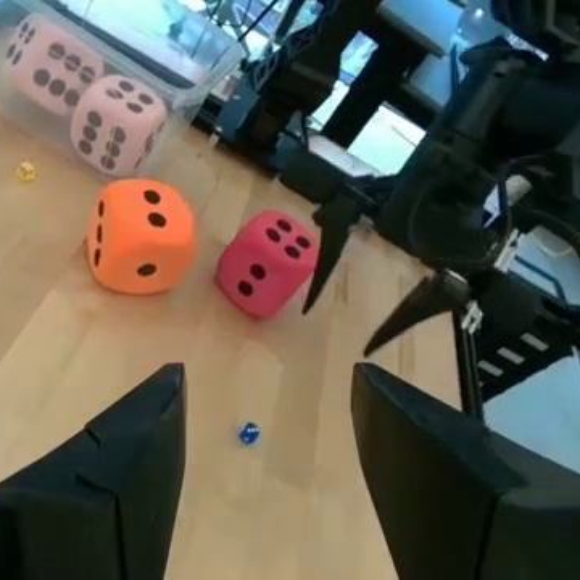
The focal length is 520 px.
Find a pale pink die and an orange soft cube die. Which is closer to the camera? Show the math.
Pale pink die: at (55, 65), depth ≈ 49.5 cm
Orange soft cube die: at (140, 242), depth ≈ 44.1 cm
Comparison: 44.1 < 49.5
Answer: orange soft cube die
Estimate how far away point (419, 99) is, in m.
1.007
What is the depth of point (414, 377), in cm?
60.4
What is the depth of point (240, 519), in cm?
40.8
